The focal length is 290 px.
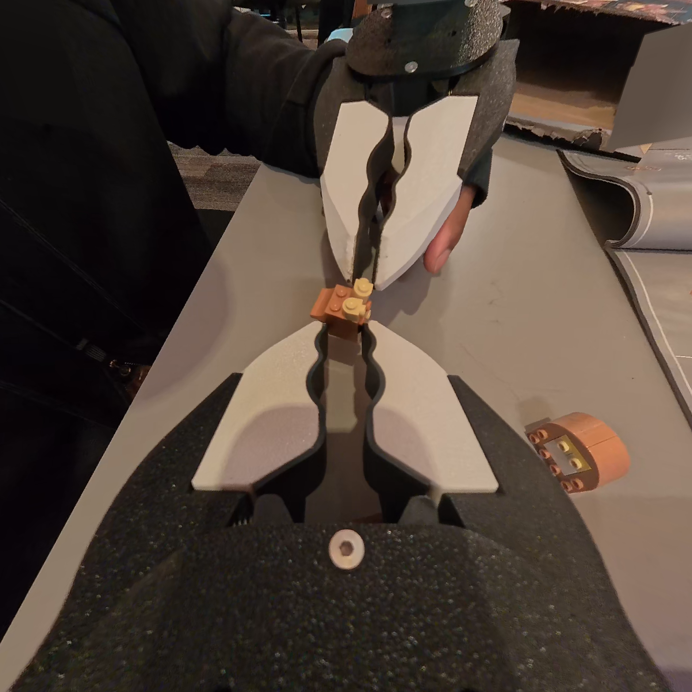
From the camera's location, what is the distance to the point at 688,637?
0.118 metres

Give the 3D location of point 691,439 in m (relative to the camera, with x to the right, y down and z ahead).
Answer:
(0.185, 0.050, 0.157)

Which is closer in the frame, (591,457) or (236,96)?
(591,457)

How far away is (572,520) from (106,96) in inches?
12.40

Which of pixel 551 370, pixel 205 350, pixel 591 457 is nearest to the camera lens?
pixel 591 457

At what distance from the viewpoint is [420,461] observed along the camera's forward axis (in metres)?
0.069

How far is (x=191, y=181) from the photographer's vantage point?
1.796 m

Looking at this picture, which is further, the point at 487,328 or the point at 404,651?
the point at 487,328

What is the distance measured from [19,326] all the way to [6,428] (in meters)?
0.057

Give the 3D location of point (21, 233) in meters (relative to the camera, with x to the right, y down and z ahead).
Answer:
(-0.174, -0.060, 0.159)

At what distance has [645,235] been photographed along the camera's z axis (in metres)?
0.205

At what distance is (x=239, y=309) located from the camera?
0.218 m

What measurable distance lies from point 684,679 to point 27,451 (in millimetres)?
332

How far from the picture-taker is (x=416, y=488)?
0.214ft

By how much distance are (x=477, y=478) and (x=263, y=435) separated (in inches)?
2.02

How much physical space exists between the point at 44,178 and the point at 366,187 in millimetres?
184

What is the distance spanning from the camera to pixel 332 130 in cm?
14.4

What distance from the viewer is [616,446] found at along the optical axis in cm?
12.8

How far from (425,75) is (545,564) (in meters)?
0.183

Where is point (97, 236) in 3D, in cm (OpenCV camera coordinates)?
(-16.5, -7.2, 19.7)

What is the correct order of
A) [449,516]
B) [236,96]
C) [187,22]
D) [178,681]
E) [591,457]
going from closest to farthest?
[178,681], [449,516], [591,457], [187,22], [236,96]

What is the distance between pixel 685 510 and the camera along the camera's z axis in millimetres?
140

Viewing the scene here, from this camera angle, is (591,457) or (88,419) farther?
(88,419)
